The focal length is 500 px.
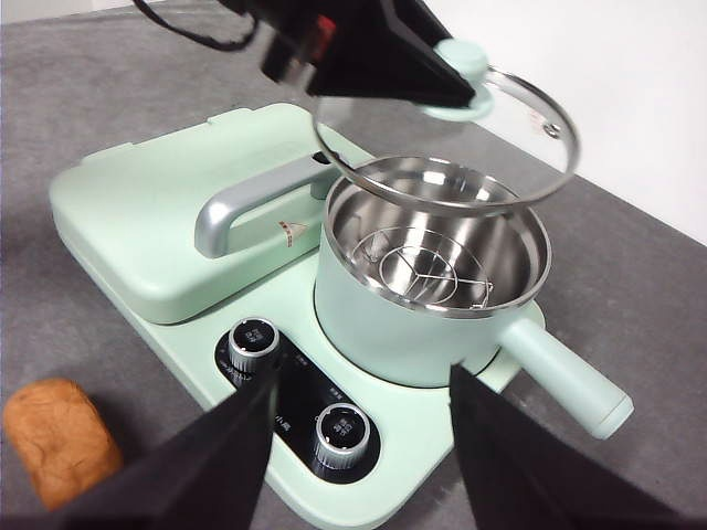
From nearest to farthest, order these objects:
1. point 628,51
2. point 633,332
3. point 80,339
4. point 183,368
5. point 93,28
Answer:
1. point 183,368
2. point 80,339
3. point 633,332
4. point 628,51
5. point 93,28

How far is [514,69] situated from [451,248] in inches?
16.48

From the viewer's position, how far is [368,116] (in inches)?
28.23

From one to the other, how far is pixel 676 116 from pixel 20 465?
716mm

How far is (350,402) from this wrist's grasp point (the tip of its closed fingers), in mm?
217

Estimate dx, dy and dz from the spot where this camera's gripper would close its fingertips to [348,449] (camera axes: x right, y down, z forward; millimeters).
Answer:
(-9, 80, 170)

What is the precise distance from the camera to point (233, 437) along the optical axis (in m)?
0.090

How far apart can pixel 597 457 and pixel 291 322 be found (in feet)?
0.864

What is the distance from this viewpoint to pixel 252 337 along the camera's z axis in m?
0.331

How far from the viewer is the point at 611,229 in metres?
0.617

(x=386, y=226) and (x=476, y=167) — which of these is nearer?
(x=386, y=226)

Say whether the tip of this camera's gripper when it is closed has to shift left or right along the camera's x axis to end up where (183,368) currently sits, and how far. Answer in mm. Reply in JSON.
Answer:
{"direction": "left", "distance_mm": 119}

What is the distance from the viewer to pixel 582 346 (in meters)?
0.475

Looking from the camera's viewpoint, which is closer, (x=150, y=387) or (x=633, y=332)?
(x=150, y=387)

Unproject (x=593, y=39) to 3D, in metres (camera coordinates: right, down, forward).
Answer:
(0.283, -0.274, 0.612)

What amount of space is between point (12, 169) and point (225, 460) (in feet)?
1.839

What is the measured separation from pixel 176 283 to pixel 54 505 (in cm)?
14.4

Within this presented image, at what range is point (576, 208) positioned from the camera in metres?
0.636

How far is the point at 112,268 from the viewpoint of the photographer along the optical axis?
0.347 m

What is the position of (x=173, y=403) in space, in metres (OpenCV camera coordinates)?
(-0.139, 0.104, 0.370)

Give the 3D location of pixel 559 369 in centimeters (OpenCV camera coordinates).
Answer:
(11.9, 6.4, 30.1)

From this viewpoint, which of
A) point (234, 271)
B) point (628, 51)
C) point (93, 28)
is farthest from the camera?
point (93, 28)

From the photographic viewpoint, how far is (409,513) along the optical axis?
0.343 meters

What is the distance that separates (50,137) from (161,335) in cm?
35.9

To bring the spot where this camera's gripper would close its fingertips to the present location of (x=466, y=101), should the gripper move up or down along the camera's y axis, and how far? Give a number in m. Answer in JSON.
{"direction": "up", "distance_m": 0.114}

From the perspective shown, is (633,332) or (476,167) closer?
(633,332)

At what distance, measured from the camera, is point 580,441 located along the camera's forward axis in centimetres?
40.3
